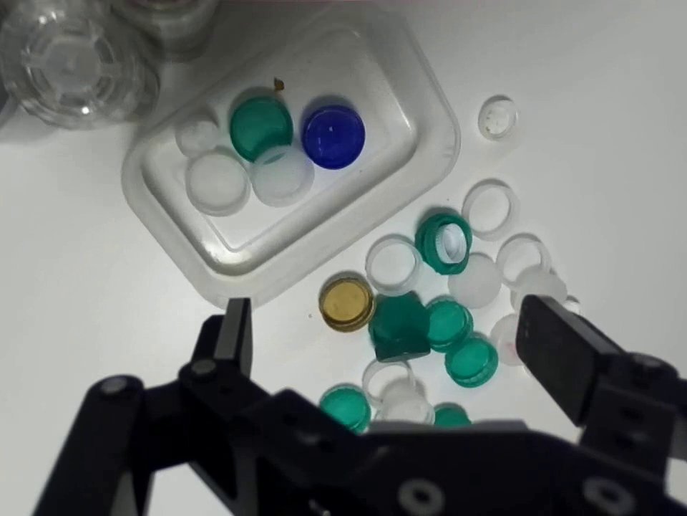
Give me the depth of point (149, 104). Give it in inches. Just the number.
10.3
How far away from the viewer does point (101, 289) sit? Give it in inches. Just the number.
12.2
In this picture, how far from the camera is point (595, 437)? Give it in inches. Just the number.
3.6
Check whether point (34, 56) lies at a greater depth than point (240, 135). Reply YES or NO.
NO
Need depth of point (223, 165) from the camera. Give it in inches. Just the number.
12.0
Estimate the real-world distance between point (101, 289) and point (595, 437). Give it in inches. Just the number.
11.7
